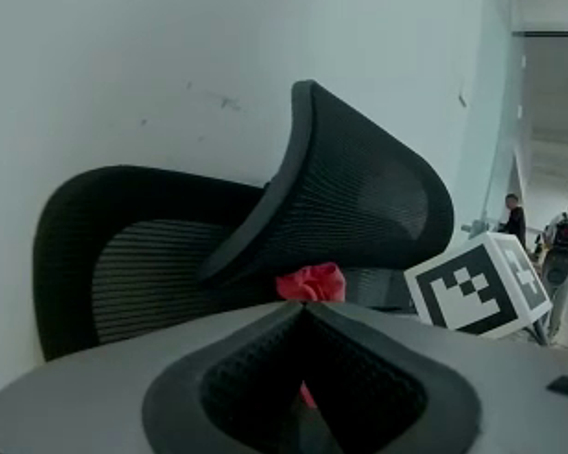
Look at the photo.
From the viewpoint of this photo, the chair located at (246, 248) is 146 millimetres away.
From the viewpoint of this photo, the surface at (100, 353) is 74 millimetres away.
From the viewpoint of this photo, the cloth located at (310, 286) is 270 millimetres away.
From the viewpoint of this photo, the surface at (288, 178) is 145 millimetres away.
